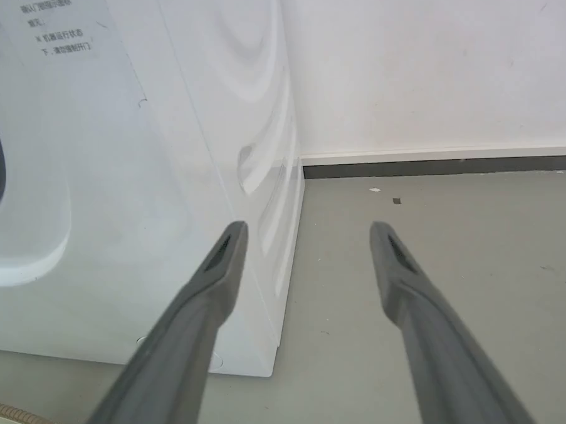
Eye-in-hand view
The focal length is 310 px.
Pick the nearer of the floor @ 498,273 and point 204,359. Point 204,359.
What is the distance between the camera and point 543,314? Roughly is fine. 18 inches.
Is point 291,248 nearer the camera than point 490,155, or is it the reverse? Point 291,248.
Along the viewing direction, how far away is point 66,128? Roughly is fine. 8 inches.
